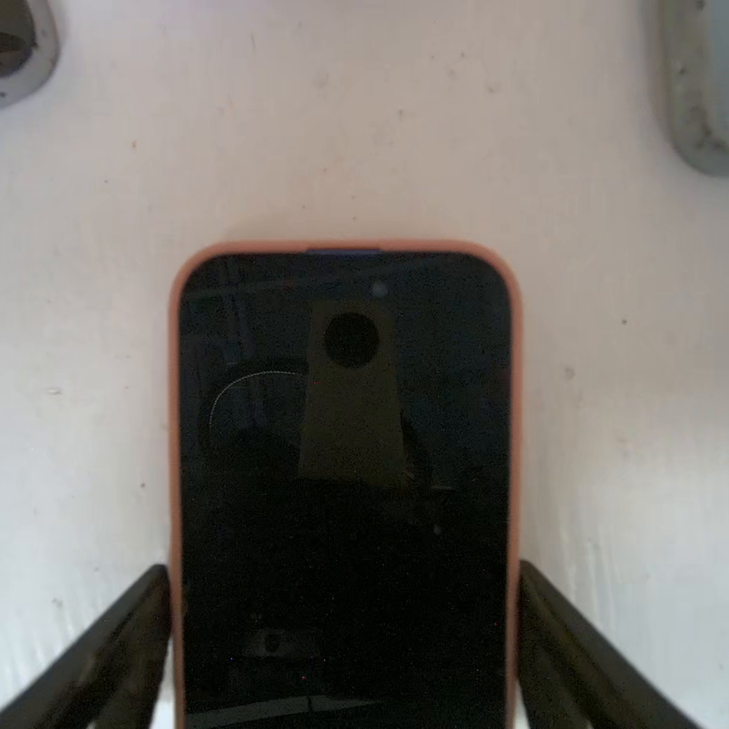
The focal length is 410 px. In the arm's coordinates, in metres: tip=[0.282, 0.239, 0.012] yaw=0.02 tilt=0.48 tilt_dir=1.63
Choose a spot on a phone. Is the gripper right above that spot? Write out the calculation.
Phone: at (345, 505)
Where the gripper would land: (335, 588)
Gap right in the picture ≈ 0.002 m
Gap up in the picture ≈ 0.020 m
Picture right, in the arm's axes = (cos(yaw), sin(yaw)) = (cos(0.02), sin(0.02)) = (1.000, 0.020)
Picture up, in the arm's axes = (-sin(yaw), cos(yaw)) = (-0.020, 1.000)
Move = gap right × picture right + gap up × picture up = 0.002 × (1.000, 0.020) + 0.020 × (-0.020, 1.000) = (0.002, 0.020) m
New position = tip + move = (0.282, 0.239) + (0.002, 0.020) = (0.284, 0.259) m
Length of the move = √(0.002² + 0.020²) = 0.02010 m
Lined up (within 0.02 m)? 0.02010 ≥ 0.02, so no
